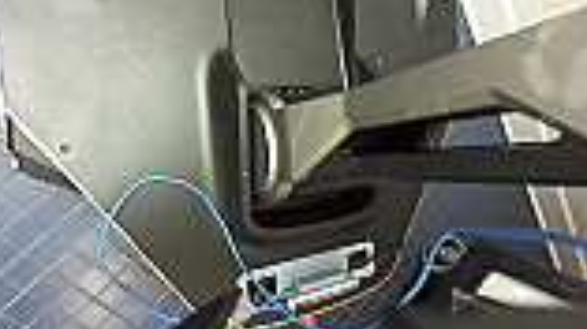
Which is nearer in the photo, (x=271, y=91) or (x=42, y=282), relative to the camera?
(x=271, y=91)

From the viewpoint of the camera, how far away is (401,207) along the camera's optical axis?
542mm

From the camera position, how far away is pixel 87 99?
329 millimetres

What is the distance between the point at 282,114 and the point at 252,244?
17.8cm

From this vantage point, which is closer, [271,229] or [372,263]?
[271,229]

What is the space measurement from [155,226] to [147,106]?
13.0 centimetres

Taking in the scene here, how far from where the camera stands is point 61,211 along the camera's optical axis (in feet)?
1.900

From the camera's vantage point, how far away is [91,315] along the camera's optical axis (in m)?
0.624

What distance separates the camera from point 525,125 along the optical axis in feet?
3.824

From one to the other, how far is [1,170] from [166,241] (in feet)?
1.243

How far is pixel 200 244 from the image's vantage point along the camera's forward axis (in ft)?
1.270

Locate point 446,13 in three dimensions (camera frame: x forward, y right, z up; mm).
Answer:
(587, 262, 259)

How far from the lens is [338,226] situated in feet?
1.585

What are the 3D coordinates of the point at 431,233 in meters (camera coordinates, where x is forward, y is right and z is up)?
(1.104, 0.451, -0.227)

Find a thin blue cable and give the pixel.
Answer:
(211,203)

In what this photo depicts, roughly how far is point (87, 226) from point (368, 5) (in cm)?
60.8

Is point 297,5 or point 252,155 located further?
point 297,5

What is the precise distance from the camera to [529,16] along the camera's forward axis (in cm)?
91.6
